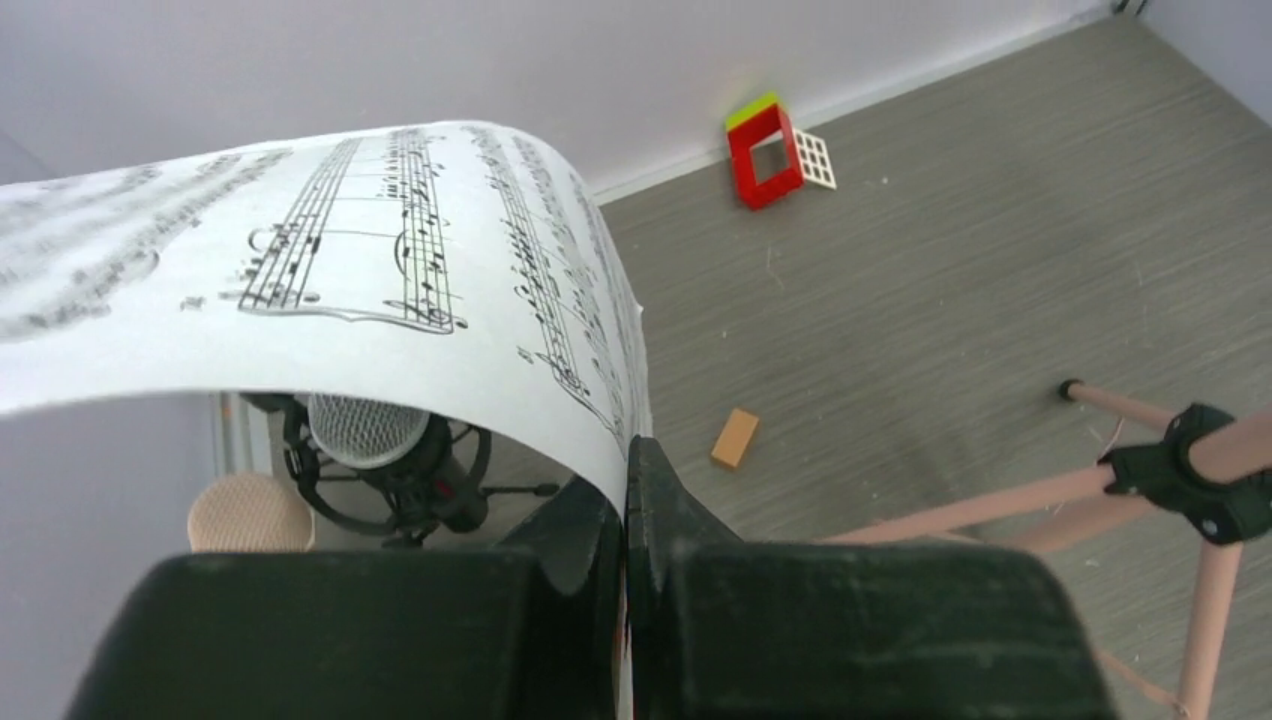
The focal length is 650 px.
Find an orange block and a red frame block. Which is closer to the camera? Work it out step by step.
Orange block: at (740, 428), depth ≈ 58.0 cm
Red frame block: at (761, 194), depth ≈ 69.4 cm
Comparison: 58.0 < 69.4
Closer to the camera: orange block
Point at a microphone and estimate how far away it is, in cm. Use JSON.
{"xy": [249, 513], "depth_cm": 28.6}
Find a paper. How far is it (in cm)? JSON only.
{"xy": [381, 263], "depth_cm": 9.6}
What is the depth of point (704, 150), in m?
0.759
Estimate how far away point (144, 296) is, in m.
0.085
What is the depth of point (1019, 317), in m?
0.622
